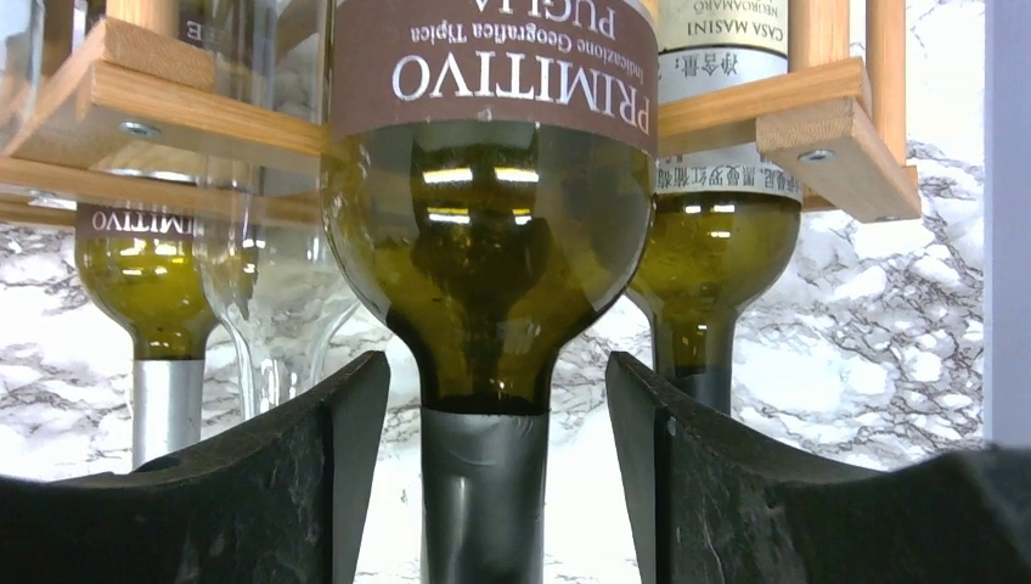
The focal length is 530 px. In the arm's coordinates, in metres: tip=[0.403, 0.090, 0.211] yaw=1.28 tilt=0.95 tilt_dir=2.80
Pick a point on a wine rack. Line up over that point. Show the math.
Wine rack: at (127, 91)
Spot straight below the gripper: (499, 362)
Gap right in the image ≈ -0.074 m
Gap up in the image ≈ 0.056 m
Image right, in the arm's axes = (cos(yaw), sin(yaw)) = (cos(1.28), sin(1.28)) = (0.287, 0.958)
Image up, in the arm's axes = (-sin(yaw), cos(yaw)) = (-0.958, 0.287)
Move = gap right × image right + gap up × image up = -0.074 × (0.287, 0.958) + 0.056 × (-0.958, 0.287) = (-0.075, -0.055) m
Target = tip + move = (0.403, 0.090) + (-0.075, -0.055) = (0.328, 0.035) m
Distance to move = √((-0.075)² + (-0.055)²) = 0.093 m
Already lined up (within 0.02 m)? 0.093 ≥ 0.02, so no
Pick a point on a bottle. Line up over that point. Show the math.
Bottle: at (728, 197)
Spot straight below the gripper: (499, 362)
Gap right in the image ≈ 0.074 m
Gap up in the image ≈ 0.050 m
Image right, in the arm's axes = (cos(yaw), sin(yaw)) = (cos(1.28), sin(1.28)) = (0.287, 0.958)
Image up, in the arm's axes = (-sin(yaw), cos(yaw)) = (-0.958, 0.287)
Move = gap right × image right + gap up × image up = 0.074 × (0.287, 0.958) + 0.050 × (-0.958, 0.287) = (-0.027, 0.085) m
Target = tip + move = (0.403, 0.090) + (-0.027, 0.085) = (0.376, 0.175) m
Distance to move = √((-0.027)² + 0.085²) = 0.089 m
Already lined up (within 0.02 m)? 0.089 ≥ 0.02, so no
